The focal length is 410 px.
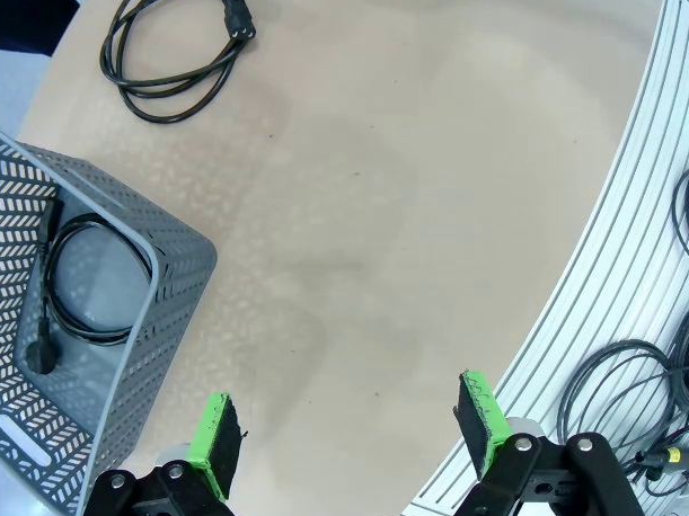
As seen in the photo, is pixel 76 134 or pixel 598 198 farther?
pixel 76 134

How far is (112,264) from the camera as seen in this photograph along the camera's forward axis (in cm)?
35.8

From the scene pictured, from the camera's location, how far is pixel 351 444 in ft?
1.198

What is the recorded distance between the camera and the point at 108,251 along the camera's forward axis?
0.357m

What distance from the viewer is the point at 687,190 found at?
1.467 feet

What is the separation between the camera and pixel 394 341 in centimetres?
35.3

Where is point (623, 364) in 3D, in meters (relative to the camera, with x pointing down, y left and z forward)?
(0.152, -0.401, 0.479)

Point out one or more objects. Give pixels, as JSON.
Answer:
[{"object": "coiled cable", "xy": [37, 356]}]

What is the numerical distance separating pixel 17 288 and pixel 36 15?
1.863 ft

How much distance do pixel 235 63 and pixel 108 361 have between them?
1.054 feet

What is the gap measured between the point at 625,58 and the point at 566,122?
116 mm

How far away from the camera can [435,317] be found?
0.348 meters

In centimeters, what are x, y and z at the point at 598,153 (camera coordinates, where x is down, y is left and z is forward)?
(-9.9, -23.8, 32.5)

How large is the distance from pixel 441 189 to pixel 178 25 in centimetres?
29.9

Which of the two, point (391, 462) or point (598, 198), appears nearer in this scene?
point (598, 198)

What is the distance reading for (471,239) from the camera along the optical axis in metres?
0.340

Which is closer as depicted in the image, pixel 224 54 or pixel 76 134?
pixel 224 54

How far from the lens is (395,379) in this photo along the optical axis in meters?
0.356
